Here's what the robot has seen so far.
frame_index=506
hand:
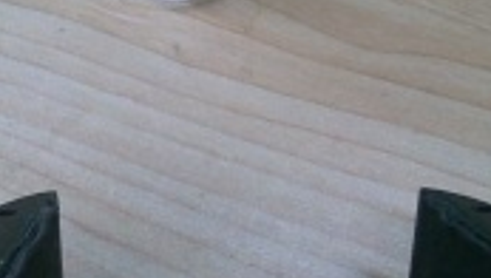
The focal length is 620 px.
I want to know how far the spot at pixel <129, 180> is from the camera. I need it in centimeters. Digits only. 11.9
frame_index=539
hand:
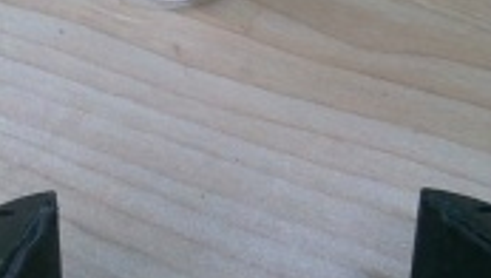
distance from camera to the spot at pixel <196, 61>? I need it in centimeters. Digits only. 13.8
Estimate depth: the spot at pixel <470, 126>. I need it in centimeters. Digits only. 13.3
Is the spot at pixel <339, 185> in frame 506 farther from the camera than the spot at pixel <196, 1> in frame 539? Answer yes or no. No
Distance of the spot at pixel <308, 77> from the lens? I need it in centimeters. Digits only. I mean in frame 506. 13.7
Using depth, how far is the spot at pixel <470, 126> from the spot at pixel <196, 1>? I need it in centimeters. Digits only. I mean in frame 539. 6.7
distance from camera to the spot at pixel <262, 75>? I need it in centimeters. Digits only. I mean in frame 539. 13.7
